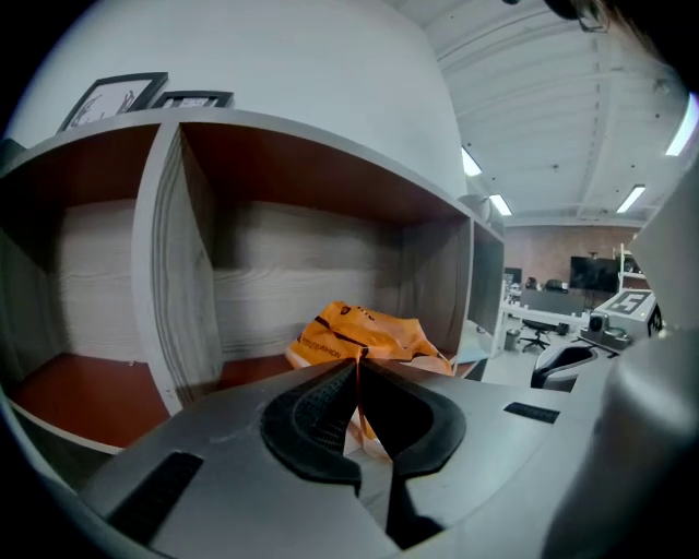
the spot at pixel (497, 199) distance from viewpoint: 223.7 cm
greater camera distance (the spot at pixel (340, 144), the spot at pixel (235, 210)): the spot at pixel (235, 210)
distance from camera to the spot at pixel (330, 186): 14.5 cm
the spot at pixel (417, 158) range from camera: 31.4 cm
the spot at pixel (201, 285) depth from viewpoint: 11.9 cm
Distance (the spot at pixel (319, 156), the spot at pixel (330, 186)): 4.8 cm
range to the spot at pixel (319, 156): 9.7 cm
